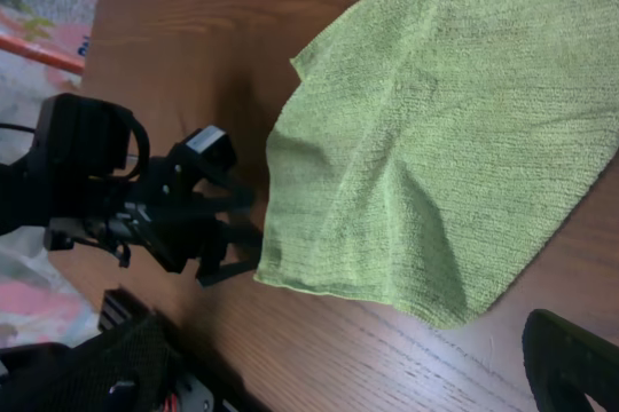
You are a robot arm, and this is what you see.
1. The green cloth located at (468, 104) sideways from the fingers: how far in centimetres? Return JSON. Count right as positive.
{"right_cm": 9.0}
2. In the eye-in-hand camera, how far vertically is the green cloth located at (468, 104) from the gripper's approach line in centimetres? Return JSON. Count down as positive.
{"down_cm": -2.7}
